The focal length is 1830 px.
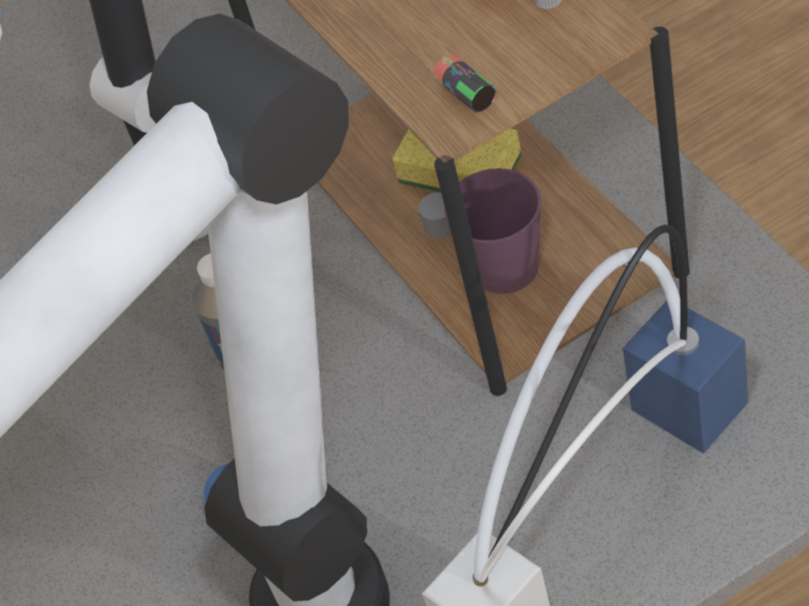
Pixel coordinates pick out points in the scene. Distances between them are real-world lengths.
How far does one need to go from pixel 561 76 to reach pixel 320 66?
56.7cm

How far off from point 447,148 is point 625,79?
1.727m

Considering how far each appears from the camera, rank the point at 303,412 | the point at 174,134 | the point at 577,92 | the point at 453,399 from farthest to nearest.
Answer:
the point at 577,92
the point at 453,399
the point at 303,412
the point at 174,134

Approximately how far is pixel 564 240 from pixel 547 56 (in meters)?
0.318

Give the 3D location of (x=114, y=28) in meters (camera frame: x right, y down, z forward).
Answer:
(-0.266, -0.253, 1.676)

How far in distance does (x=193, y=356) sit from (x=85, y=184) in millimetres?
282

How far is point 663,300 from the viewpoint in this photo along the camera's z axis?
1728mm

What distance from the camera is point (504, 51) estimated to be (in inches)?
59.71

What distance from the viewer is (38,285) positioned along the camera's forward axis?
111.9 centimetres

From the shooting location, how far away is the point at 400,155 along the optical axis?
1.843 metres

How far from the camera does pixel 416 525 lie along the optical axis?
1626 millimetres

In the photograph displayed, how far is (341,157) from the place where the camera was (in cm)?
190.7

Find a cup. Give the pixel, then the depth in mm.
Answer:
(500, 217), 1771 mm

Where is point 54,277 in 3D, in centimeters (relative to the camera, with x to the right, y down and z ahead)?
(-21.5, -1.6, 112.1)

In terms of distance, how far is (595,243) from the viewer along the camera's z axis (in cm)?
177.7

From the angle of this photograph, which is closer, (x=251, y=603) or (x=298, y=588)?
(x=298, y=588)

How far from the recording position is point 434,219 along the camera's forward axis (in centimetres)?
179.4

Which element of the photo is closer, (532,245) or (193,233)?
(193,233)
